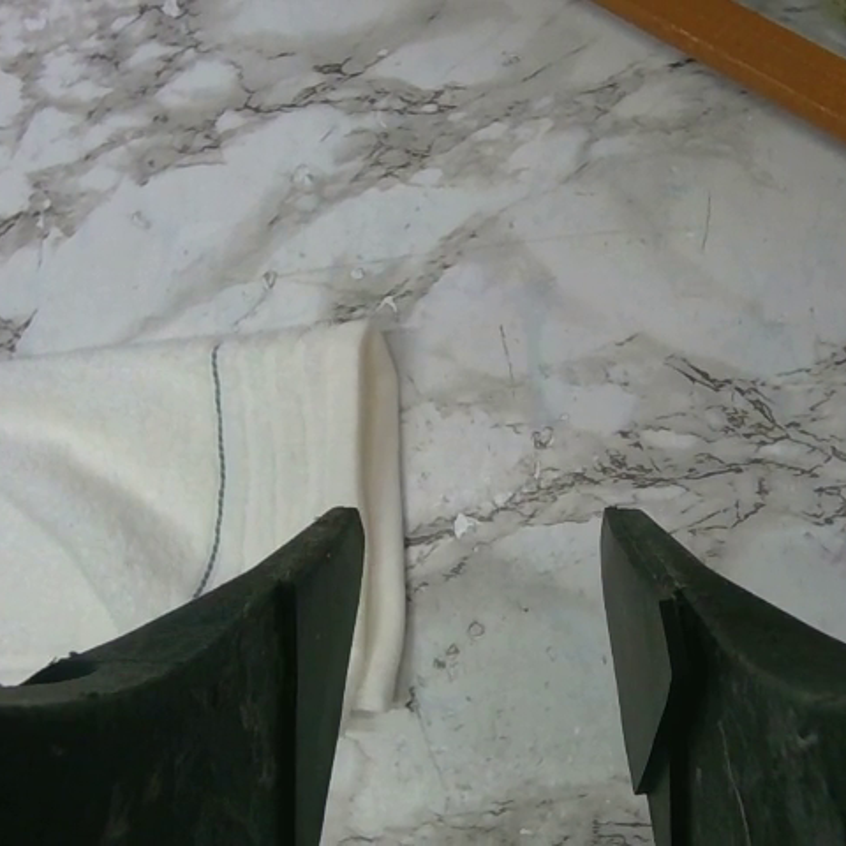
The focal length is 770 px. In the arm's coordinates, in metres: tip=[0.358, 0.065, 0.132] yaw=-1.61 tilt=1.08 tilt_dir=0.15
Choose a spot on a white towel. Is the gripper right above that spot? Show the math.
White towel: at (11, 503)
Where the gripper would land: (609, 538)
Offset right in the image ~ -0.276 m
Offset up in the image ~ 0.020 m
Image right, in the arm's axes = (cos(yaw), sin(yaw)) = (cos(-1.61), sin(-1.61)) = (-0.039, -0.999)
Image up, in the arm's axes = (-sin(yaw), cos(yaw)) = (0.999, -0.039)
Move = offset right * image right + offset up * image up = -0.276 * (-0.039, -0.999) + 0.020 * (0.999, -0.039) = (0.031, 0.275) m
Goal = tip + move = (0.358, 0.065) + (0.031, 0.275) = (0.389, 0.340) m
Length of the move = sqrt(0.031**2 + 0.275**2) = 0.277 m
Lined up (within 0.02 m)? 0.277 >= 0.02, so no
